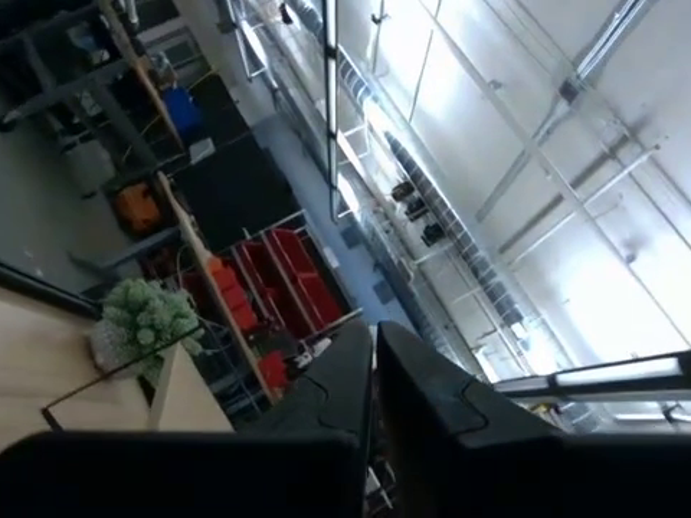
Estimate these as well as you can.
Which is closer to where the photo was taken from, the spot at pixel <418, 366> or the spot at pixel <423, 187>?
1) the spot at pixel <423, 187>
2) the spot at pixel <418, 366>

2) the spot at pixel <418, 366>

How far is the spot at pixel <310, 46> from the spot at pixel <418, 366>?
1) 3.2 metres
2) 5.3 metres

2) 5.3 metres

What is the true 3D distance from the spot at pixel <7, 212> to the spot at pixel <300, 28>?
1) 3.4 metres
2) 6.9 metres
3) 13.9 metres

1) 3.4 metres

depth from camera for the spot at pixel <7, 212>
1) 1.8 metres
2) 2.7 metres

2) 2.7 metres

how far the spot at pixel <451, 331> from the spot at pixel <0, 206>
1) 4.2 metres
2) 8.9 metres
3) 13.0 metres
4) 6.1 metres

1) 4.2 metres

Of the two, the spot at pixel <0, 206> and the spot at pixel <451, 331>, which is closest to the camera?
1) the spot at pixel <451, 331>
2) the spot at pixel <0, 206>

2) the spot at pixel <0, 206>

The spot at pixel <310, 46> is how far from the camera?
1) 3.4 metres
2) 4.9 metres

2) 4.9 metres

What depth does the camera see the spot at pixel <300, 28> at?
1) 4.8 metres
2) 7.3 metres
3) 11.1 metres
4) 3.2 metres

1) 4.8 metres

